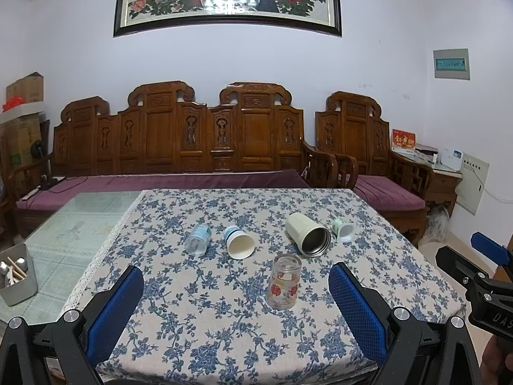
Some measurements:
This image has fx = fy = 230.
### After a horizontal flip of the picture, which one should I tell a viewer is the leftmost, the white paper cup at (239, 241) or the small green-white cup at (341, 229)?
the small green-white cup

### If you walked around to the far side and faced the camera, would the cream steel tumbler be on your right or left relative to the small plastic bottle at (198, 240)?
left

### Trading the positions of the small plastic bottle at (198, 240) and the cream steel tumbler, which of them, the cream steel tumbler or the small plastic bottle at (198, 240), moves to the right?
the small plastic bottle

